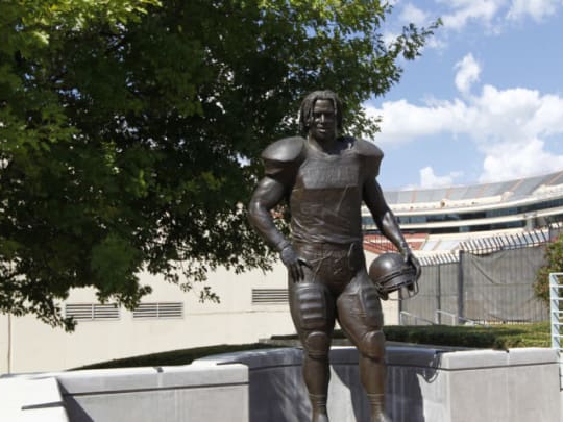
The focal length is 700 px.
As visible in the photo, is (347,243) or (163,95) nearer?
(347,243)

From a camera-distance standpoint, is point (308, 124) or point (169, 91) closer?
point (308, 124)

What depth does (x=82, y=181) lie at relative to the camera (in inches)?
313

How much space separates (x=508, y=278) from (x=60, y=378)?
1643cm

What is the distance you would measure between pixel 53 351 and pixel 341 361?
1479 cm

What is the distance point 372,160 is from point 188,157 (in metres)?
4.54

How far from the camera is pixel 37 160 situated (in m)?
7.81

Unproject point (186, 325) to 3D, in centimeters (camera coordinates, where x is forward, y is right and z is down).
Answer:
(2114, -286, 344)

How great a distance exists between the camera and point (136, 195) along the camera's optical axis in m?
8.19

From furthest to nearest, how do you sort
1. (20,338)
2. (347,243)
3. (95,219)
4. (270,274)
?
1. (270,274)
2. (20,338)
3. (95,219)
4. (347,243)

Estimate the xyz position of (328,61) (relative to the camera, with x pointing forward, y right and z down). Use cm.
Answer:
(1052, 72, -225)

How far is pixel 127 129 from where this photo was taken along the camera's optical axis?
10.1 metres

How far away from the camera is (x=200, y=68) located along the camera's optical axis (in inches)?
346

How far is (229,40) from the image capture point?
29.8 ft

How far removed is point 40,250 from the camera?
8.82m

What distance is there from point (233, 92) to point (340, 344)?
681 centimetres

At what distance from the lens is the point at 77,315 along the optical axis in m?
20.1

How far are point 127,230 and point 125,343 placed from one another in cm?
1312

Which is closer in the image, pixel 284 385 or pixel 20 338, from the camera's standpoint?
pixel 284 385

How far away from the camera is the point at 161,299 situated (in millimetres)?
21037

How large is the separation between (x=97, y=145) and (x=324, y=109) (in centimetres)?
442

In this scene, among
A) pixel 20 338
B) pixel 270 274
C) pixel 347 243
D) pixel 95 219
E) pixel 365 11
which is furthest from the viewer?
pixel 270 274

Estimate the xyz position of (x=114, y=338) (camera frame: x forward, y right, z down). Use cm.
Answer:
(2043, -482, 367)
